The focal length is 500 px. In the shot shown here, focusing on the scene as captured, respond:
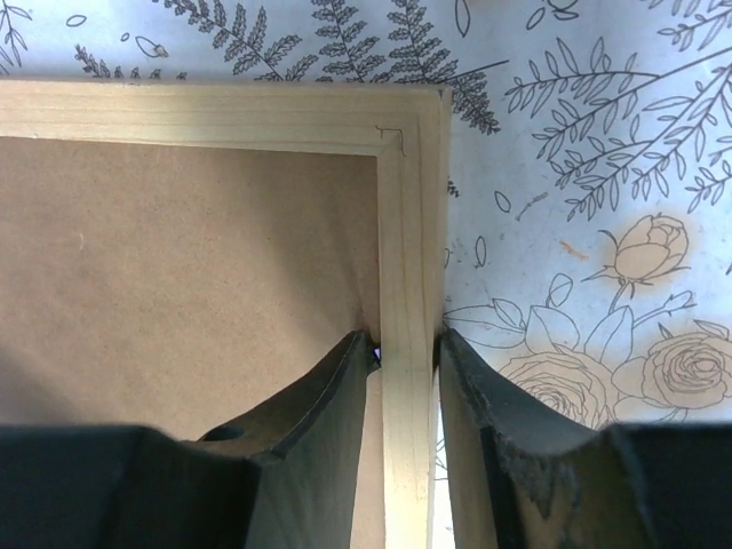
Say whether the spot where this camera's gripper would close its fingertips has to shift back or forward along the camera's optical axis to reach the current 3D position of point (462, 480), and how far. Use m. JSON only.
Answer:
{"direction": "back", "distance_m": 0.062}

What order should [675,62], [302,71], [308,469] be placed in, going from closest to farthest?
1. [308,469]
2. [675,62]
3. [302,71]

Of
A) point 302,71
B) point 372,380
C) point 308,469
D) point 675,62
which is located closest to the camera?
point 308,469

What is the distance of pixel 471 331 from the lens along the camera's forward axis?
14.7cm

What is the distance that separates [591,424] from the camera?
0.15 m

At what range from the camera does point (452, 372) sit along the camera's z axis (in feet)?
0.36

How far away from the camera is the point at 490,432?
7.2 centimetres

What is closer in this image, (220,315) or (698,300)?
(698,300)

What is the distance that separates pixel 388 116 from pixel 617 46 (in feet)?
0.18

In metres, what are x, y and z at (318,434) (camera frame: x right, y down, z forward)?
(-0.007, 0.024, 0.076)

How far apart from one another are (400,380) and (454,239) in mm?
47

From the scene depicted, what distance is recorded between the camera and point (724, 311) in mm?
122

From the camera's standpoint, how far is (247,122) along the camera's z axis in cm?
13.1

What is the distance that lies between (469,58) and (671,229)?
0.215ft

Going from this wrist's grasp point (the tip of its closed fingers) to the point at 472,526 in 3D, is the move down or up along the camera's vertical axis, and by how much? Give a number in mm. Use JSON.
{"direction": "down", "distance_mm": 19}

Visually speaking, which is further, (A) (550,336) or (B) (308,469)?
(A) (550,336)

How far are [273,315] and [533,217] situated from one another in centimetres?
8.3

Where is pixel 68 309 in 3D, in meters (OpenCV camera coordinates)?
(-0.105, 0.012, 0.182)

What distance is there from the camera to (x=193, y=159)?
142 millimetres

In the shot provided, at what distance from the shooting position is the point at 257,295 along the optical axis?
15.6 centimetres

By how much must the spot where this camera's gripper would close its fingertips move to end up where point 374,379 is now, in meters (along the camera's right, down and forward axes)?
(-0.008, 0.013, 0.008)

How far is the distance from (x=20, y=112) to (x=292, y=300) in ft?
0.30

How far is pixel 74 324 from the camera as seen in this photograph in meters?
0.18

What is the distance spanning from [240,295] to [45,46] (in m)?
0.09

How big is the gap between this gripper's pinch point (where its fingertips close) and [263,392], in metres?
0.06

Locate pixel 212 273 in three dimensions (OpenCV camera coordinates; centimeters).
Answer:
(-4.7, 0.0, 15.8)

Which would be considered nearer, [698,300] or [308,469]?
[308,469]
